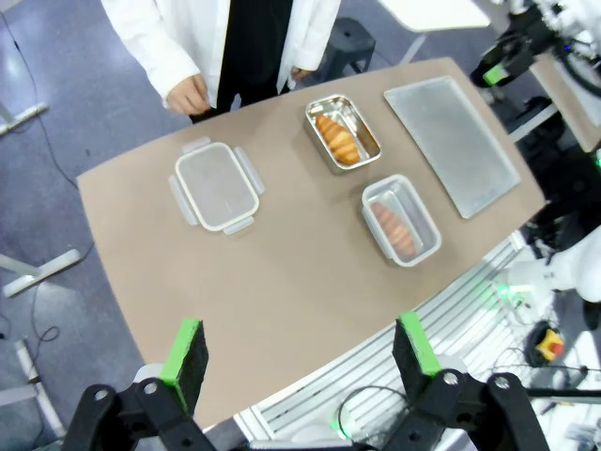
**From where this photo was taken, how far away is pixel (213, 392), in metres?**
0.588 m.

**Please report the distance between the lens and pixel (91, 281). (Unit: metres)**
1.365 m.

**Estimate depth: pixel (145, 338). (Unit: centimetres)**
59.0 cm.

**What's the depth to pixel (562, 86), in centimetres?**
140.9 cm.

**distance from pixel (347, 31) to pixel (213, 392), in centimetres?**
172.8 cm.

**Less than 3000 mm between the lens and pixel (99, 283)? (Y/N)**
Y.

